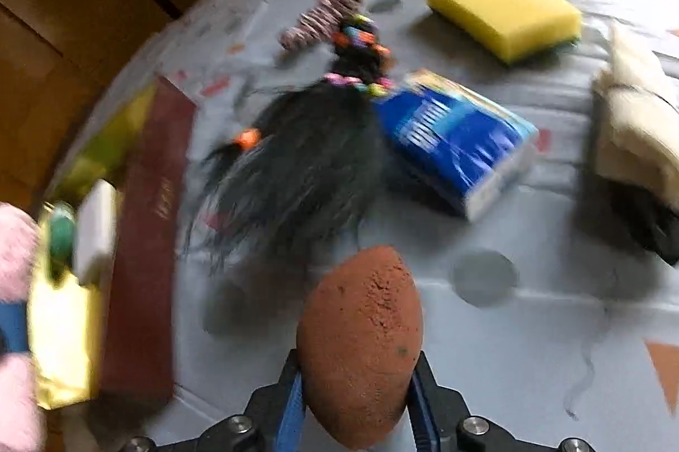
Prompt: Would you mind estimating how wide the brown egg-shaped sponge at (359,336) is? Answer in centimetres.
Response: 3.8

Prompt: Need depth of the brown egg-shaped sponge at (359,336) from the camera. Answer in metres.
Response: 0.098

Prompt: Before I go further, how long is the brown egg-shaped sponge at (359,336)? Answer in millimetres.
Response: 63

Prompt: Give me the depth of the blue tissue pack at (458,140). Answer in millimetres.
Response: 135

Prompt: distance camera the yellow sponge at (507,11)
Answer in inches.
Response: 5.8

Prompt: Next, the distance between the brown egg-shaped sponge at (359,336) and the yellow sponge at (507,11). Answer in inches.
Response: 8.0

